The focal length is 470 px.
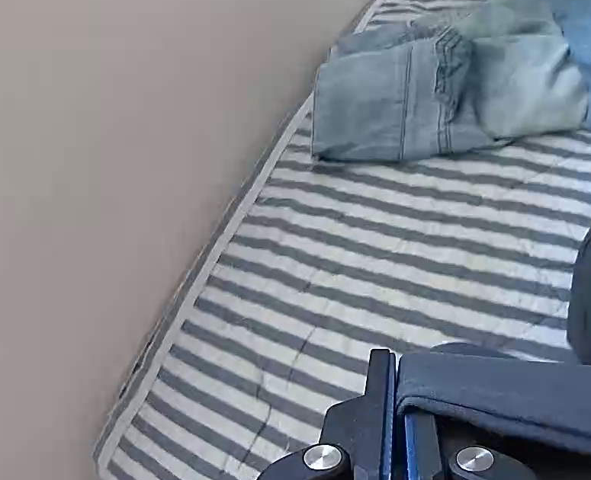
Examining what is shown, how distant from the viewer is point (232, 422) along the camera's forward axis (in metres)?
0.344

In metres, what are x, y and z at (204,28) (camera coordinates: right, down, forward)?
(-0.100, -0.210, 0.438)

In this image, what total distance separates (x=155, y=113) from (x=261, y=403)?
27.0 centimetres

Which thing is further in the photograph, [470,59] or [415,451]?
[470,59]

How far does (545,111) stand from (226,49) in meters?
0.327

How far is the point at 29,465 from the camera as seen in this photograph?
336 mm

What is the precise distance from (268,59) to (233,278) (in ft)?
0.830

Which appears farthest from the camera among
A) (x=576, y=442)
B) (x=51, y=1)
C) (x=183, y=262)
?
(x=183, y=262)

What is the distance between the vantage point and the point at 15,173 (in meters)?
0.322

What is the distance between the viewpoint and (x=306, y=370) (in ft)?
1.141

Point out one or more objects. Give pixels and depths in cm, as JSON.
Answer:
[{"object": "denim shirt", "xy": [585, 79], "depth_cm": 35.6}, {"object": "white wall", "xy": [51, 102], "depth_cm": 33.5}]

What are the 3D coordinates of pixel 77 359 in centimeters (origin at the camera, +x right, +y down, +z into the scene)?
(-19.7, 10.2, 37.7)

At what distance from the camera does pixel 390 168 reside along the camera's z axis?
437mm

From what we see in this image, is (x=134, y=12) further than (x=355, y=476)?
Yes

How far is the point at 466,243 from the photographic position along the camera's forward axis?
0.360 m

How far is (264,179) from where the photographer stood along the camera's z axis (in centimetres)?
49.3

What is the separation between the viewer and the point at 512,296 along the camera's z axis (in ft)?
1.042

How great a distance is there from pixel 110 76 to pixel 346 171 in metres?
0.242
